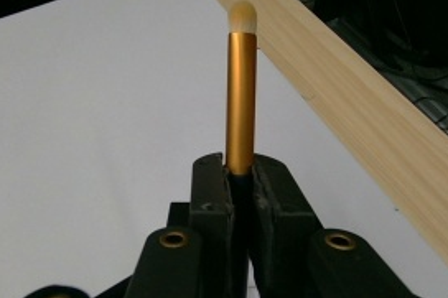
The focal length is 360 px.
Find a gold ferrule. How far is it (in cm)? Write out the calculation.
Position in the image: (241, 40)
Opposite edges: (239, 175), (242, 33)
Size in pixels = √((242 − 239)² + (175 − 33)²) = 142 px
True size ≈ 3.7 cm
Depth = focal length × true size ÷ size in pixels = 360 × 3.7 ÷ 142 = 9.4 cm
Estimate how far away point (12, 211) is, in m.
0.284
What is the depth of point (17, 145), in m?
0.321
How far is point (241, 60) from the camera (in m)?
0.092
